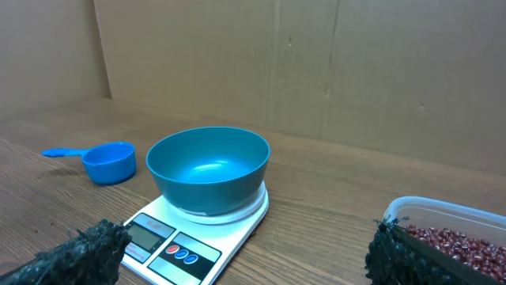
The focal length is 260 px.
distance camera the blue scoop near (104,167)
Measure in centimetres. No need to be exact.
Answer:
The depth is 43 centimetres.
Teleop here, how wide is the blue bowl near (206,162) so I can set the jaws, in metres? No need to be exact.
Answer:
Probably around 0.15 metres.
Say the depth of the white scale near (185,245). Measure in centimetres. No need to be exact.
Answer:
Approximately 31 centimetres.
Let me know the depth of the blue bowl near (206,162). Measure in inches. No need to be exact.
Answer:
17 inches.
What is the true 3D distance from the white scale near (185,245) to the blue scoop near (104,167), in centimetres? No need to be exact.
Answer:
Approximately 23 centimetres.
